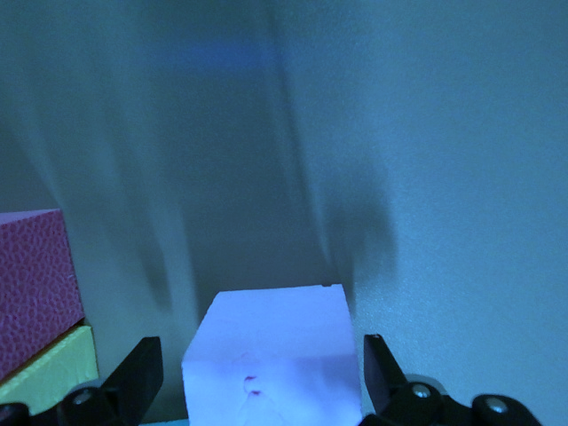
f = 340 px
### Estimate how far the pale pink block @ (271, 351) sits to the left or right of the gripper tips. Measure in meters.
right 0.005 m

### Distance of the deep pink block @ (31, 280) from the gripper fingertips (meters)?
around 0.109 m

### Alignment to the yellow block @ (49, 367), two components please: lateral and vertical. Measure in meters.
left 0.097 m, then down 0.009 m

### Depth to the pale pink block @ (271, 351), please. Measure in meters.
around 0.122 m

